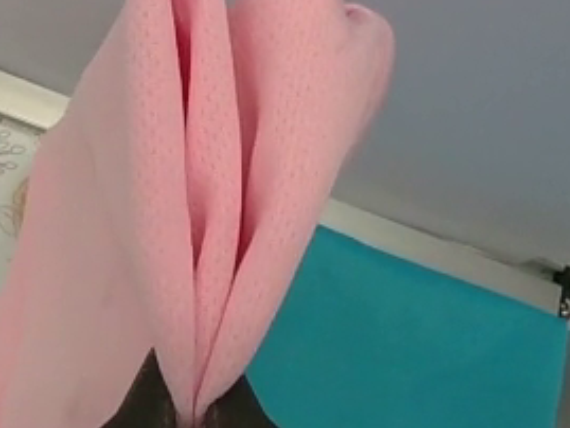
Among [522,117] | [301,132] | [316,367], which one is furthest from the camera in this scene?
[316,367]

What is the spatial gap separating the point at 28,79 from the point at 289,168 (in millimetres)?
309

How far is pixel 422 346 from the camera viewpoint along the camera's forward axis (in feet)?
1.27

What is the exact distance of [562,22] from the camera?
0.28 metres

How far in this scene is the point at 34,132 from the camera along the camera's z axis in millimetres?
383

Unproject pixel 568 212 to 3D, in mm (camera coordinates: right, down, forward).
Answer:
(133, 0, 406)

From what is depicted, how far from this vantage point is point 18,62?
1.253ft

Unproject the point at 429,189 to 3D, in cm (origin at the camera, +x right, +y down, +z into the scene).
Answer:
(6.8, -1.1, 41.0)

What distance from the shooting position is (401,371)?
1.252 feet

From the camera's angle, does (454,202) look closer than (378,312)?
No

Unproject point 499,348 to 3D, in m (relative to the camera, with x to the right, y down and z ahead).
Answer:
(0.100, 0.064, 0.402)

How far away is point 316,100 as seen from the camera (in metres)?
0.12

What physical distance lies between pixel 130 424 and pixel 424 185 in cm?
31.9

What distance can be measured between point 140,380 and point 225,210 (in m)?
0.03

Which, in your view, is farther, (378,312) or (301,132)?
(378,312)

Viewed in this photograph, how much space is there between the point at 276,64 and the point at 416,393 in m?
0.28

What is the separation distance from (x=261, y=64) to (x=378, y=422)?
276 millimetres

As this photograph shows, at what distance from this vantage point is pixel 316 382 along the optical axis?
365 millimetres

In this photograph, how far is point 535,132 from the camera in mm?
346

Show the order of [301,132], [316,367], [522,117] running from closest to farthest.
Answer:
[301,132], [522,117], [316,367]

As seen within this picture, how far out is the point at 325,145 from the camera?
12.0 centimetres
